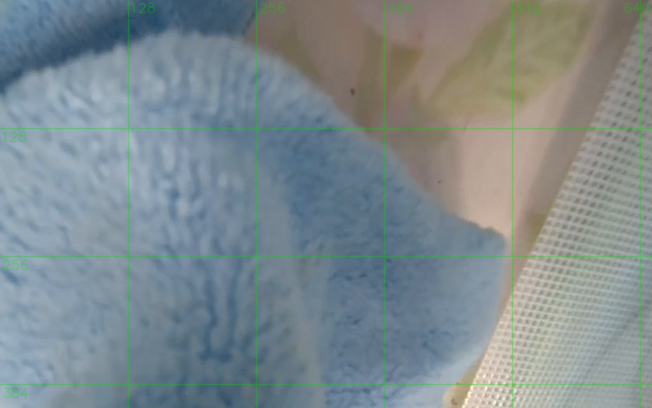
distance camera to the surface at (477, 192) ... 15.5 cm
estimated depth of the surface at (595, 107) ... 16.1 cm
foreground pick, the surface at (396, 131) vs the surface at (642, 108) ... the surface at (396, 131)
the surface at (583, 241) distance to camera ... 17.1 cm
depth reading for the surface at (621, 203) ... 17.2 cm
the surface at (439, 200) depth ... 15.1 cm
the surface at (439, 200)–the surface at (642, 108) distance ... 7.4 cm
